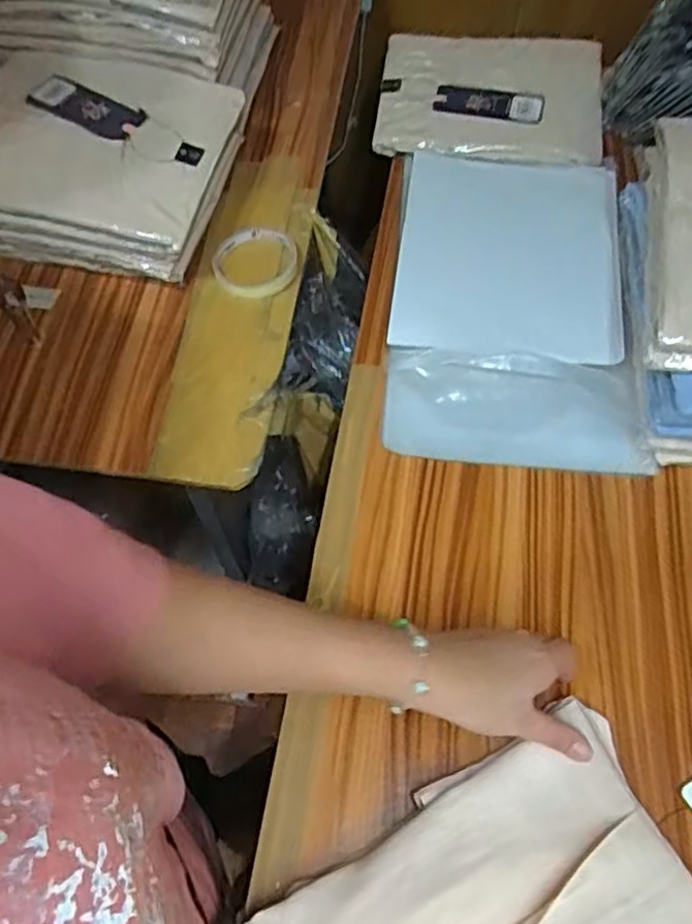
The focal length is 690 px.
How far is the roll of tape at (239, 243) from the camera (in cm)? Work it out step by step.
Edge pixels: (211, 263), (298, 263)
Real size ~ 8.7 cm
Size in the image = 298 - 211 = 87 px
Depth = focal length * real size / size in the image = 690 * 8.7 / 87 = 69.0 cm
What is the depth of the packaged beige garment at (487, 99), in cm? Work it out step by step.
Edge pixels: (378, 99), (600, 105)
Real size ~ 25.9 cm
Size in the image = sqrt((600 - 378)**2 + (105 - 99)**2) = 222 px
Depth = focal length * real size / size in the image = 690 * 25.9 / 222 = 80.5 cm
